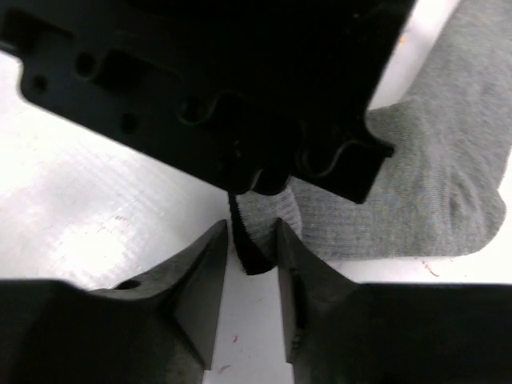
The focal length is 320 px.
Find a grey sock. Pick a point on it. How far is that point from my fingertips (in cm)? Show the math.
Where the fingertips would meet: at (251, 229), depth ≈ 14.9 cm
Grey sock: at (434, 203), depth ≈ 16.4 cm
Forward = object depth - fingertip depth = 16.4 - 14.9 = 1.5 cm
Right of the fingertips ≈ 9.6 cm
Down from the fingertips ≈ -1.2 cm
Distance = sqrt(forward^2 + right^2 + down^2) = sqrt(1.5^2 + 9.6^2 + (-1.2)^2) = 9.8 cm
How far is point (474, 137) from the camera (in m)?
0.186
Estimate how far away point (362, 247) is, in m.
0.162
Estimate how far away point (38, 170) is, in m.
0.142
